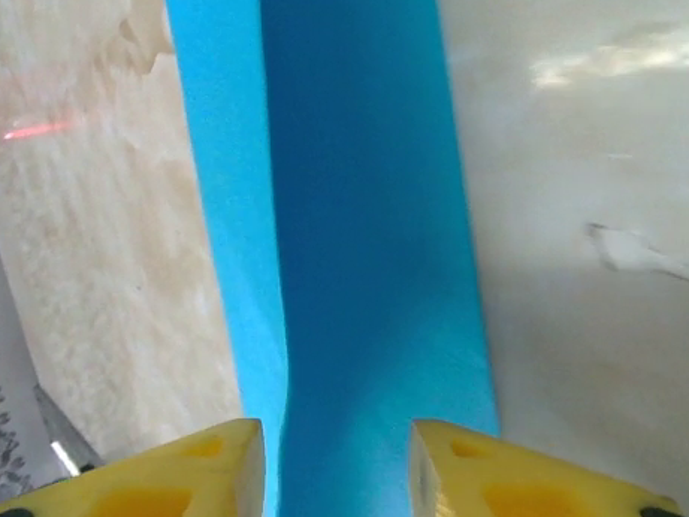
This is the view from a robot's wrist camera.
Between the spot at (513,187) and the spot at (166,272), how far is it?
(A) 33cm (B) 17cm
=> B
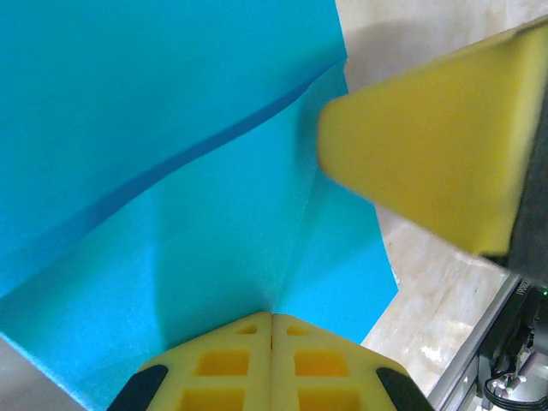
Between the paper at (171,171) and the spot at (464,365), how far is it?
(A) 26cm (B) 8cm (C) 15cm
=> A
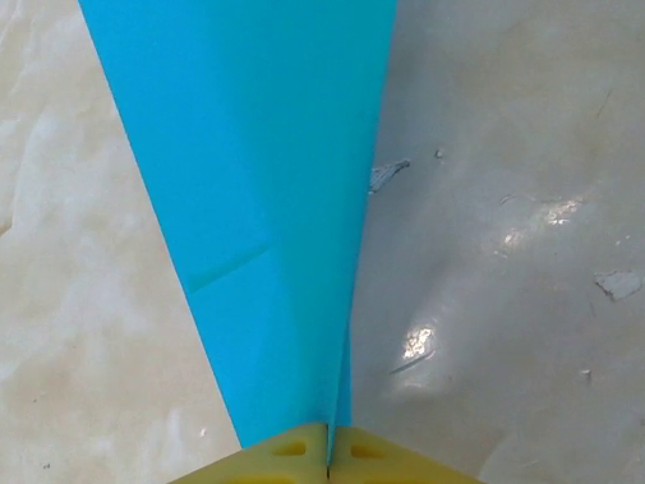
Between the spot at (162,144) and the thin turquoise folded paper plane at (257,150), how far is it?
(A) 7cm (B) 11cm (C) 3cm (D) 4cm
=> C
